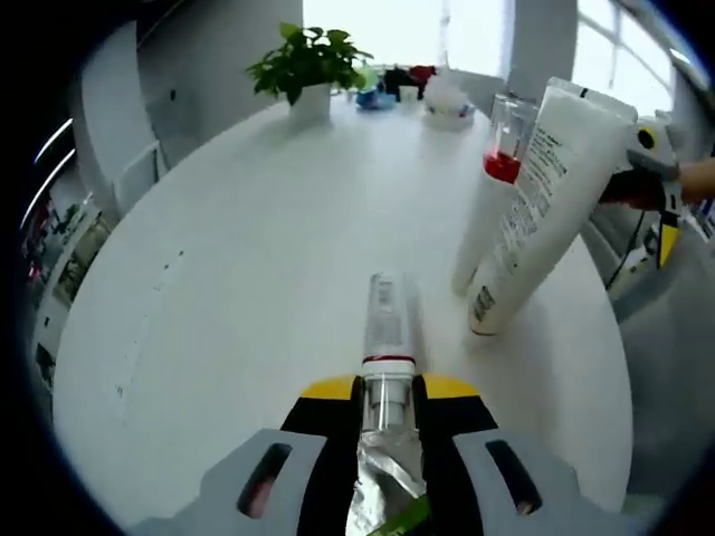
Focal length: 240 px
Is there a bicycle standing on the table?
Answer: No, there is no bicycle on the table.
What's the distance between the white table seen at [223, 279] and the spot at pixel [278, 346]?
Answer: 11.9 centimetres
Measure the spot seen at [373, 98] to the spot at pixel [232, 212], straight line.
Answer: 67.1 centimetres
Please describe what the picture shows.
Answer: The picture shows a gripper above a white table holding a slender object with a shiny, foil-like part, with a large white tube to the right and a potted plant and assorted items near bright windows in the background.
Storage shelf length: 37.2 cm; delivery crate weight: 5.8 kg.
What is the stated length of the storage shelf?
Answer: The stated length of the storage shelf is 37.2 cm.
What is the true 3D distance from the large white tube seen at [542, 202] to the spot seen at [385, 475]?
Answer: 18.7 centimetres
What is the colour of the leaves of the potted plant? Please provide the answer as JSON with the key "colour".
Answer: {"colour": "green"}
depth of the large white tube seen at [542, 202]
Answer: 8.1 centimetres
